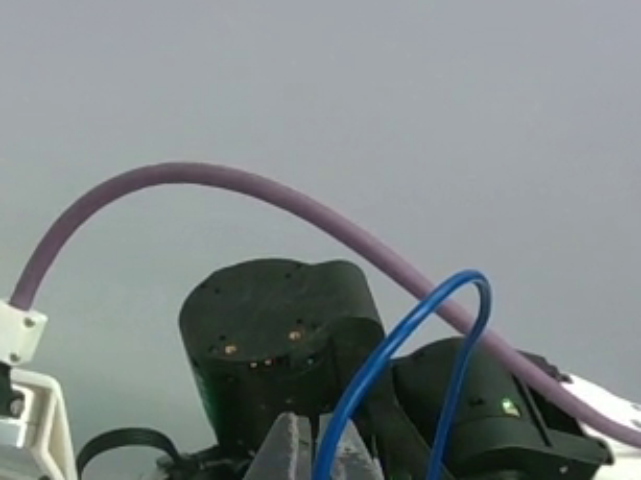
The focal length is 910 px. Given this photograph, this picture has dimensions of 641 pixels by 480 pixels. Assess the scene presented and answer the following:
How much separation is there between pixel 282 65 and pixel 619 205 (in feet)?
0.924

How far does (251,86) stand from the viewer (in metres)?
0.655

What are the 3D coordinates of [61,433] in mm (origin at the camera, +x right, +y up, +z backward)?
(-95, -71, -325)

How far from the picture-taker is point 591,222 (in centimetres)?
71.3

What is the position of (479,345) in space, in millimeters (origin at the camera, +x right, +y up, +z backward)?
(66, -45, -376)

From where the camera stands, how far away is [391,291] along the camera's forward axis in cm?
72.3

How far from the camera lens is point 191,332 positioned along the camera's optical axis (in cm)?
31.4

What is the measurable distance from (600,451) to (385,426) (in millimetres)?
96

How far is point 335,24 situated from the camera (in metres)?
0.634

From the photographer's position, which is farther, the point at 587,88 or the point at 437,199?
the point at 437,199

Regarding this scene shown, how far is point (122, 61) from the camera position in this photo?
2.116 feet

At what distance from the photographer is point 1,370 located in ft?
1.026

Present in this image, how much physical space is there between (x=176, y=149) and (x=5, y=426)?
1.284 feet

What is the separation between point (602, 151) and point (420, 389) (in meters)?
0.385

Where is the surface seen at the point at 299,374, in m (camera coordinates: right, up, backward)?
(-0.007, -0.046, -0.305)

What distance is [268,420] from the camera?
0.310m

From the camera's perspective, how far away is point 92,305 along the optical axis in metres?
0.748

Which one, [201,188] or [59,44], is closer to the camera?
[59,44]

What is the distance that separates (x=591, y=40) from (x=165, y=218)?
339mm

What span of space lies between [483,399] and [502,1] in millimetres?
357
